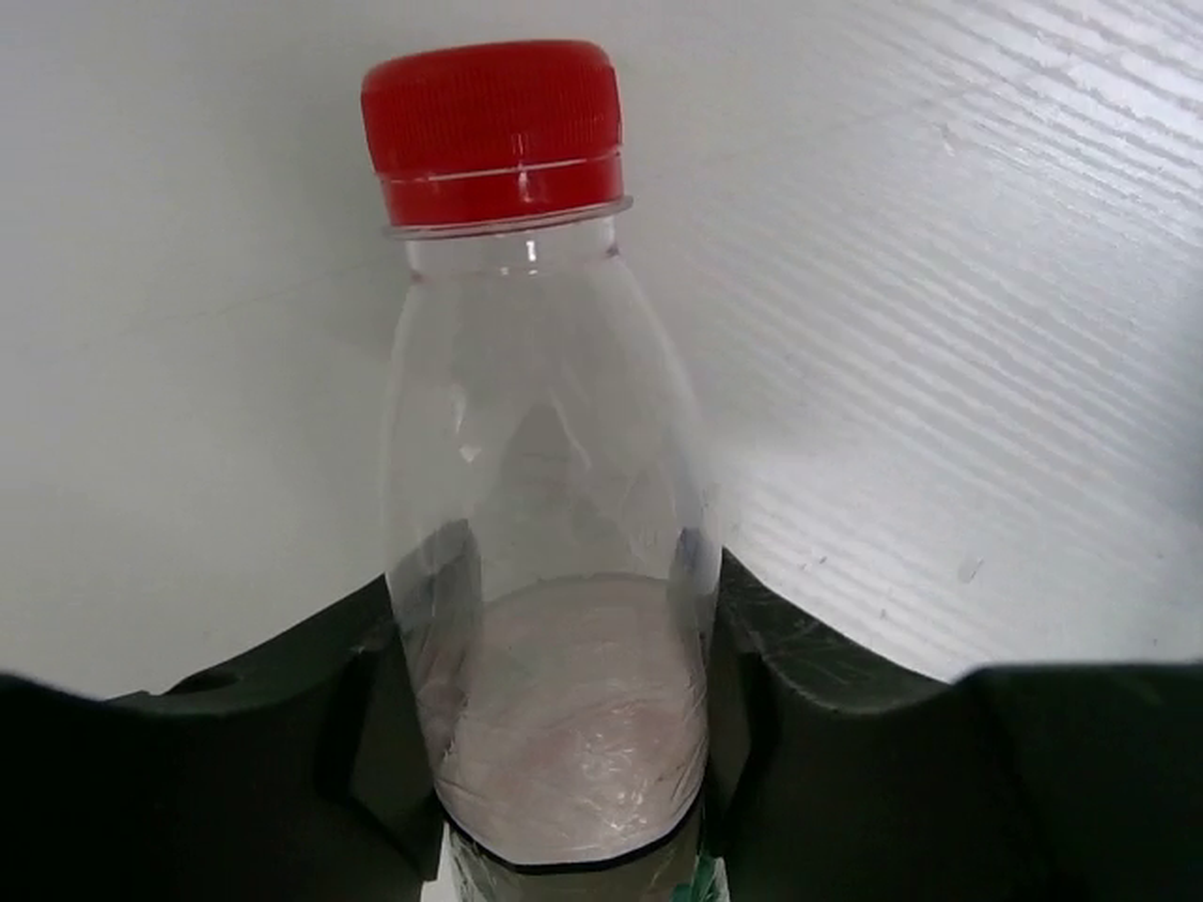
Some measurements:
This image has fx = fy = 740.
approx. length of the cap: 3.6 centimetres
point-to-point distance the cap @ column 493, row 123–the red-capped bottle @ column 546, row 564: 6.1 centimetres
